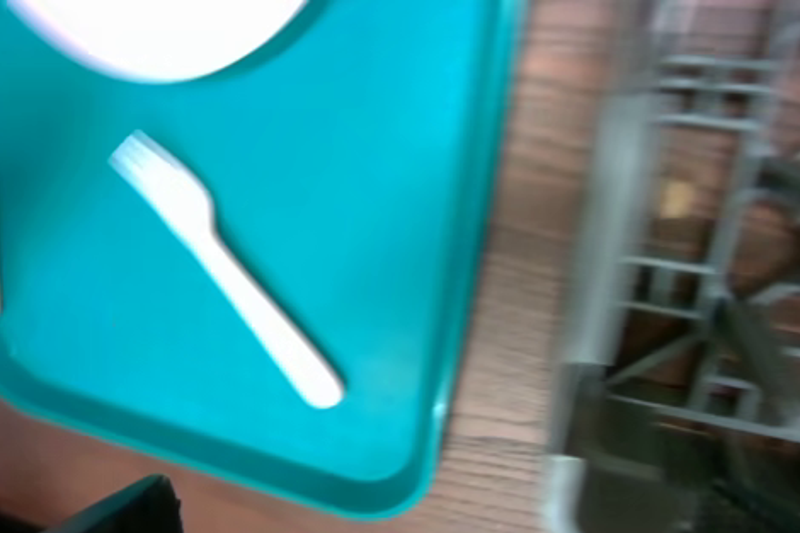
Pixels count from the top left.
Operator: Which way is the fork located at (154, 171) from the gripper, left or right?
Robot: left
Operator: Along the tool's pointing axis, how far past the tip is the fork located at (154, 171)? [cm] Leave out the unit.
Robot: 19.3
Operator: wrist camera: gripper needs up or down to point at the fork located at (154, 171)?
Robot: up
